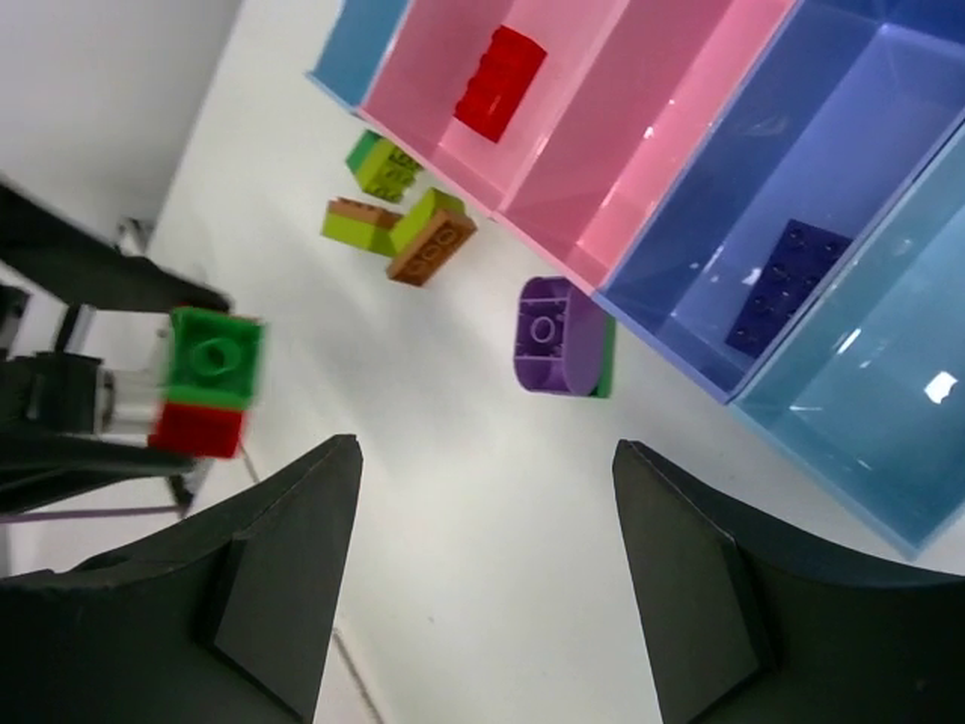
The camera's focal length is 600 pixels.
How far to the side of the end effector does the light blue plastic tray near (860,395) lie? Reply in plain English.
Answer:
Measured left/right from the fingertips, the light blue plastic tray near (860,395) sits 16.2 cm right.
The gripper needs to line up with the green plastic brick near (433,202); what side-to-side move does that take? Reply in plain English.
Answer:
Compared with the fingertips, the green plastic brick near (433,202) sits off to the side by 3.4 cm left.
